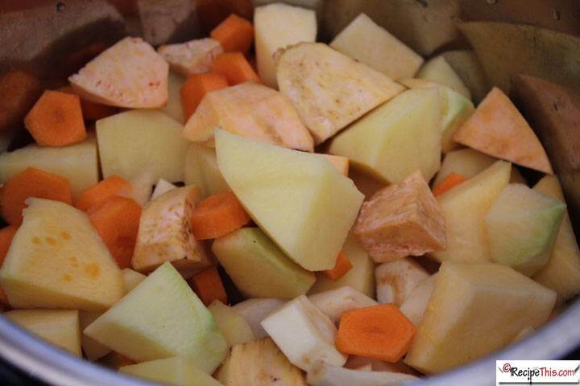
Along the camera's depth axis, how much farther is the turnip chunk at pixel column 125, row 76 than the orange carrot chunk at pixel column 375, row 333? 6.2 cm.
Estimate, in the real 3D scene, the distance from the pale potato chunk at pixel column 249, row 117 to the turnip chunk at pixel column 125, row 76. 5.6 cm.
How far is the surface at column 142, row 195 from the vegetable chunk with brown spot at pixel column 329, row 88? 8.2 cm.
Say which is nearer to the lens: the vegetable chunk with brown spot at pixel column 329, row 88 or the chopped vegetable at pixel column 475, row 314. The chopped vegetable.
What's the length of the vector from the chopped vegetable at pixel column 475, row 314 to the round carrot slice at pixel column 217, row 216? 9.3 cm.
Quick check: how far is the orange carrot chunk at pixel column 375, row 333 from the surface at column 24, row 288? 11.4 cm.
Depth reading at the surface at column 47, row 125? 37.8 cm.
